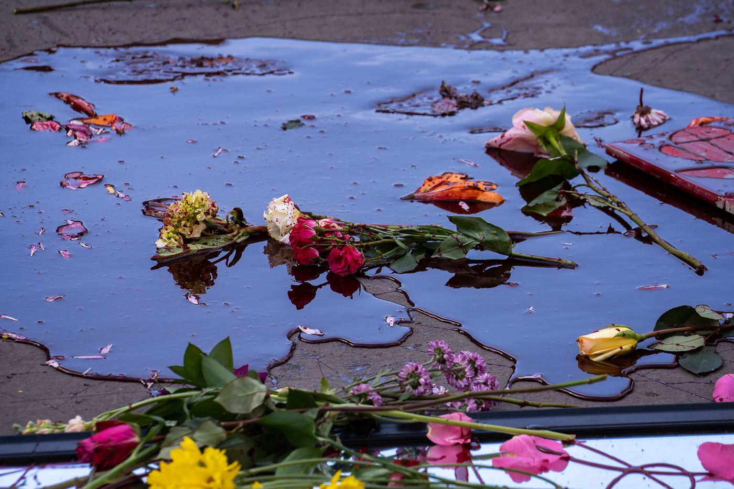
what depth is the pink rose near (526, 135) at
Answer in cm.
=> The pink rose near (526, 135) sits about 99.2 cm away.
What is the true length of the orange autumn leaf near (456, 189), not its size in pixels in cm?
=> It comes to about 9.7 cm.
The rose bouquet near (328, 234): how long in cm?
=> I make the rose bouquet near (328, 234) about 34.7 cm.
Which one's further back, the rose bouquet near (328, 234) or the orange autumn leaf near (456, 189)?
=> The orange autumn leaf.
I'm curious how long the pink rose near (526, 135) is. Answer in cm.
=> around 9.1 cm
